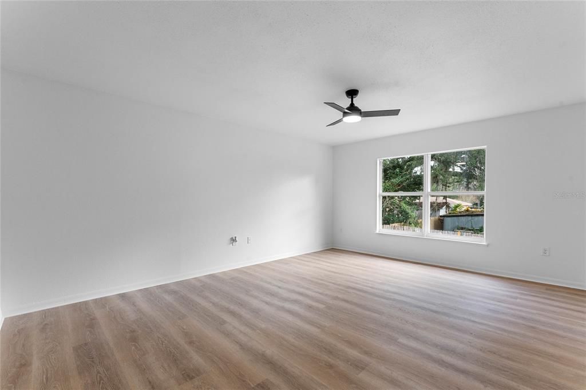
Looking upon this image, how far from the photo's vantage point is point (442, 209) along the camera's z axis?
510 cm

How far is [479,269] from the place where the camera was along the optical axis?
14.8 feet

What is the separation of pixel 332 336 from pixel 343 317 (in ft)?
1.35

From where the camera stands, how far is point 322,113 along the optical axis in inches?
165

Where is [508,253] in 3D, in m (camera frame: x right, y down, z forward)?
(3.36, 0.92, 4.26)

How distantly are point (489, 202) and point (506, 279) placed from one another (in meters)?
1.20

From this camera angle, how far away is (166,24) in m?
2.10

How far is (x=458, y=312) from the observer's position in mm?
2898

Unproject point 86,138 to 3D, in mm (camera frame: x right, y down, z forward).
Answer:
(-2493, -688, 3299)

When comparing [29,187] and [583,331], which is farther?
[29,187]

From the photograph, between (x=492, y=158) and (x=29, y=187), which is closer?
(x=29, y=187)

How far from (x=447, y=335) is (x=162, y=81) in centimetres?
388

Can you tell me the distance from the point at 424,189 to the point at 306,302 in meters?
3.48

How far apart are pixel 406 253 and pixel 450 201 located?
4.17 ft

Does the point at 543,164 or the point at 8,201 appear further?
the point at 543,164

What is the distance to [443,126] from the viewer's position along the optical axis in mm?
4891

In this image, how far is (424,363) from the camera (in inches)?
78.8

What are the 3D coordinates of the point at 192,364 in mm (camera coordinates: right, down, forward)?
(-736, 1243, 1999)

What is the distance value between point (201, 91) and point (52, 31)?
143 centimetres

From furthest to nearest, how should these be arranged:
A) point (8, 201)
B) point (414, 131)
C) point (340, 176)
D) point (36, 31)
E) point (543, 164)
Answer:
point (340, 176) > point (414, 131) > point (543, 164) > point (8, 201) > point (36, 31)

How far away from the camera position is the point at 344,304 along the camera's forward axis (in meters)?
3.11

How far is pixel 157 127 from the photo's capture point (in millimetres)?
3891

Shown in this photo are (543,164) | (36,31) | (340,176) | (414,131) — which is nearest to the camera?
(36,31)
